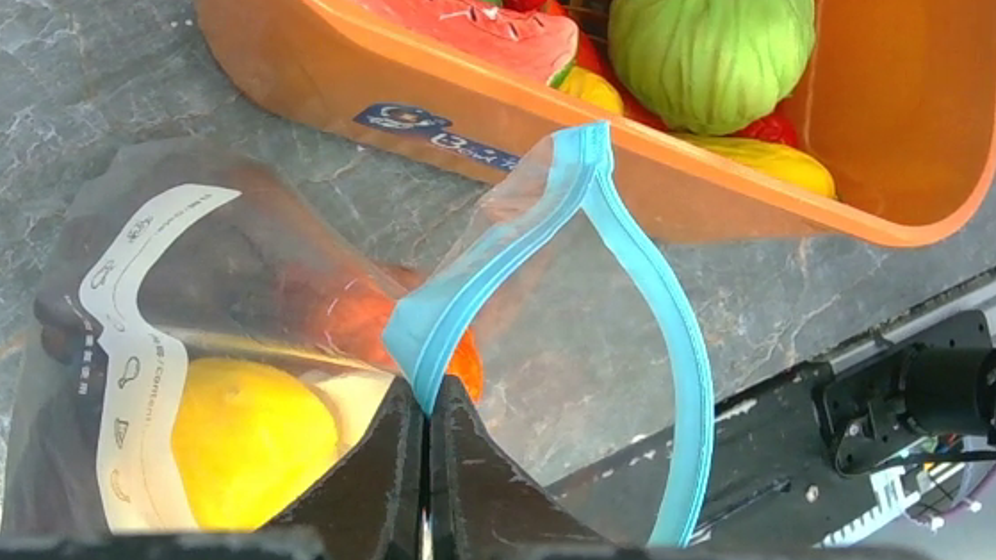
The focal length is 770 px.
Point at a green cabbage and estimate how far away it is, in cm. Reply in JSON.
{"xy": [711, 9], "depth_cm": 34.3}
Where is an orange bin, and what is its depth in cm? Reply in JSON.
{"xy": [895, 104], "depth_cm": 41.4}
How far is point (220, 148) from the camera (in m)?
0.377
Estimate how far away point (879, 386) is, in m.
0.548
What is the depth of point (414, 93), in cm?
27.7
